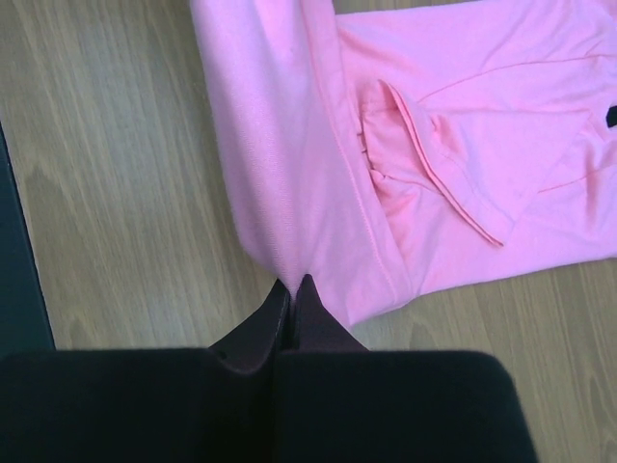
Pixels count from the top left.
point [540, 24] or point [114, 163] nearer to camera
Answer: Point [114, 163].
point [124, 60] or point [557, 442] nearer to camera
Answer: Point [124, 60].
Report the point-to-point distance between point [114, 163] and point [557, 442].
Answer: 41.4 centimeters.
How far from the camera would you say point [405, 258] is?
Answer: 28.6 centimeters.
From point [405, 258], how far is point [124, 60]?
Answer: 24.3 centimeters.
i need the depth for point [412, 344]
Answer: 29.6 centimeters.
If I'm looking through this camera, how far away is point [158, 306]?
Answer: 26.6 centimeters.
